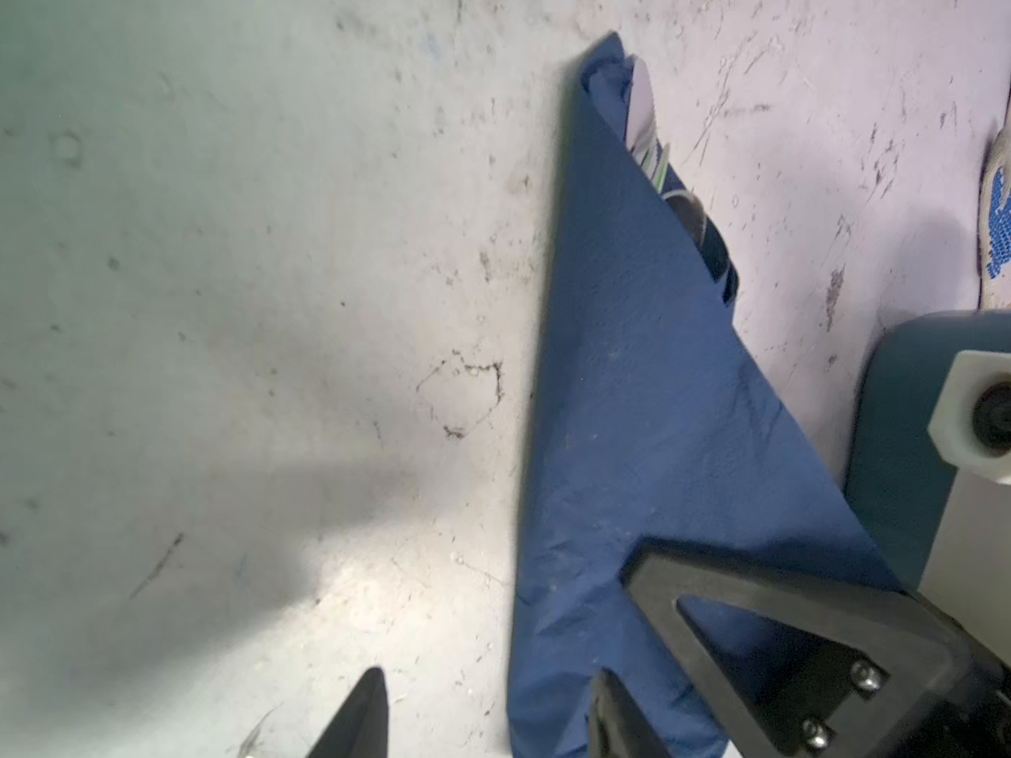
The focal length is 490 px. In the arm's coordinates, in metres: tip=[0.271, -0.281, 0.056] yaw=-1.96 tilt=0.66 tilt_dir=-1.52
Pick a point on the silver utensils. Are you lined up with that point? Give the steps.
Silver utensils: at (649, 140)
Where the gripper would land if lowered straight down: (400, 606)
Error right in the image ≈ 0.078 m
Error up in the image ≈ 0.115 m
Image right, in the arm's axes = (cos(yaw), sin(yaw)) = (cos(-1.96), sin(-1.96)) = (-0.379, -0.925)
Image up, in the arm's axes = (-sin(yaw), cos(yaw)) = (0.925, -0.379)
Move = error right · image right + error up · image up = 0.078 · (-0.379, -0.925) + 0.115 · (0.925, -0.379) = (0.077, -0.116) m
New position = tip + move = (0.271, -0.281) + (0.077, -0.116) = (0.348, -0.397) m
Distance to move = √(0.077² + (-0.116)²) = 0.139 m
Lined up (within 0.02 m)? 0.139 ≥ 0.02, so no
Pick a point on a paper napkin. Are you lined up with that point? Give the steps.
Paper napkin: at (638, 415)
Where the gripper would land if lowered straight down: (400, 606)
Error right in the image ≈ 0.066 m
Error up in the image ≈ 0.043 m
Image right, in the arm's axes = (cos(yaw), sin(yaw)) = (cos(-1.96), sin(-1.96)) = (-0.379, -0.925)
Image up, in the arm's axes = (-sin(yaw), cos(yaw)) = (0.925, -0.379)
Move = error right · image right + error up · image up = 0.066 · (-0.379, -0.925) + 0.043 · (0.925, -0.379) = (0.015, -0.077) m
New position = tip + move = (0.271, -0.281) + (0.015, -0.077) = (0.286, -0.358) m
Distance to move = √(0.015² + (-0.077)²) = 0.078 m
Lined up (within 0.02 m)? 0.078 ≥ 0.02, so no
